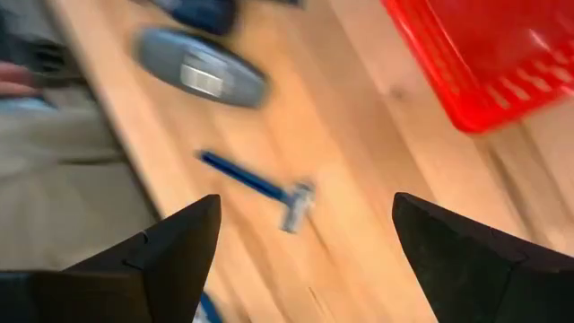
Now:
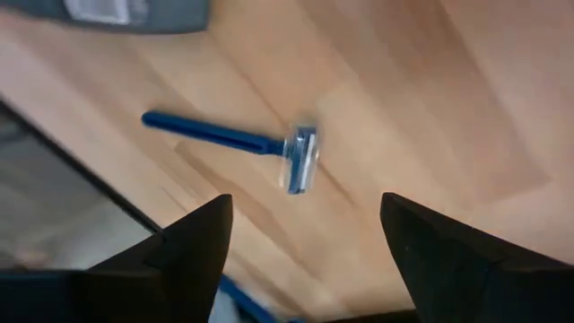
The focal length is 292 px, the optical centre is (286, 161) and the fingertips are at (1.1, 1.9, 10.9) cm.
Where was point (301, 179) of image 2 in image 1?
[291, 222]
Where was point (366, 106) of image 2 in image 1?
[347, 181]
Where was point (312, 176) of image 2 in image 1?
[302, 223]
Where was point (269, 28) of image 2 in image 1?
[296, 118]
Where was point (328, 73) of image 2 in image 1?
[326, 153]
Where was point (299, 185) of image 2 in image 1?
[290, 226]
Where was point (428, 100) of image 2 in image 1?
[387, 185]
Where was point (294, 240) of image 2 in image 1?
[278, 277]
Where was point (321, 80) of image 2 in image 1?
[321, 156]
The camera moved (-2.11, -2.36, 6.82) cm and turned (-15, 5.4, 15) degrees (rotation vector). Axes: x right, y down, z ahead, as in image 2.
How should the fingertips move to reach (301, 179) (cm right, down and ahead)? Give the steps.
In image 1: (291, 222)
Lens distortion: small
With the camera's turn undone = (291, 222) rotated by (15, -5.4, -15) degrees = (269, 146)
Disparity in y = 146 - 179 = -33 px
Pixels from centre = 146 - 161 = -15 px
Depth = (focal length * move down - pixels from centre * move ahead) / disparity = (292 * (-2.36) - (-15) * 6.82) / (-33) = (-689.12 - (-102.3)) / (-33) = -586.82 / (-33) = 17.8 cm
Right of the camera = (x - centre x) * depth / focal length = (301 - 286) * 17.8 / 292 = 0.9 cm
Down from the camera = (y - centre y) * depth / focal length = (179 - 161) * 17.8 / 292 = 1.1 cm
Offset = (right, down, depth) - fingertips = (0.9, 1.1, 17.8) - (1.1, 1.9, 10.9) = (-0.2, -0.8, 6.9) cm
Between the fingers? no
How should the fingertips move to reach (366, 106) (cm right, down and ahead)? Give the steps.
In image 1: (347, 181)
Lens distortion: small
With the camera's turn undone = (347, 181) rotated by (15, -5.4, -15) degrees = (313, 92)
Disparity in x = 313 - 366 = -53 px
Pixels from centre = 313 - 286 = 27 px
Depth = (focal length * move right - pixels from centre * move ahead) / disparity = (292 * (-2.11) - 27 * 6.82) / (-53) = (-616.12 - 184.14) / (-53) = -800.26 / (-53) = 15.1 cm
Right of the camera = (x - centre x) * depth / focal length = (366 - 286) * 15.1 / 292 = 4.1 cm
Down from the camera = (y - centre y) * depth / focal length = (106 - 161) * 15.1 / 292 = -2.8 cm
Offset = (right, down, depth) - fingertips = (4.1, -2.8, 15.1) - (1.1, 1.9, 10.9) = (3.0, -4.7, 4.2) cm
Between the fingers? no
